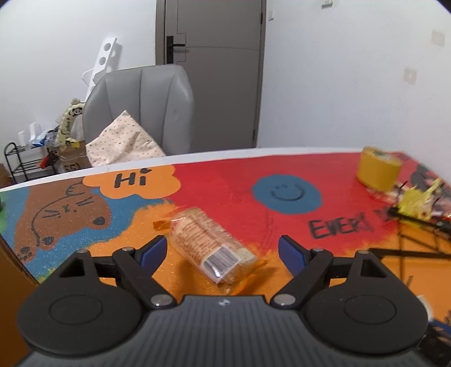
The span of the cracker pack from edge to edge is 3.9 centimeters.
